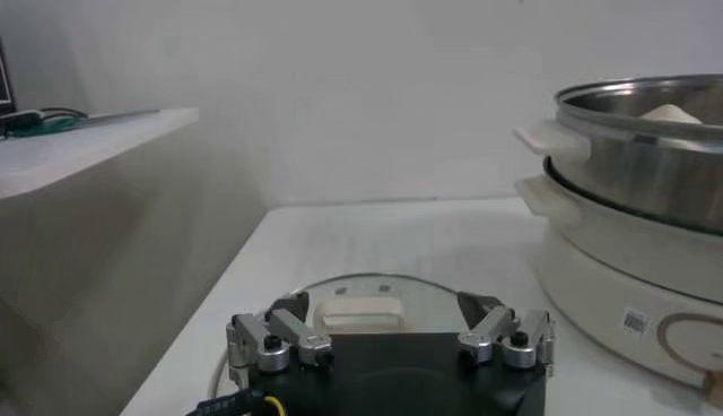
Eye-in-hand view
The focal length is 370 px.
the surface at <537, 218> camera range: 60.5 centimeters
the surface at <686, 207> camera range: 25.7 centimeters
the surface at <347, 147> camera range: 67.4 centimeters
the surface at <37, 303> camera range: 86.6 centimeters
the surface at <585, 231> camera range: 33.6 centimeters
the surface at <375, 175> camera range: 69.3 centimeters
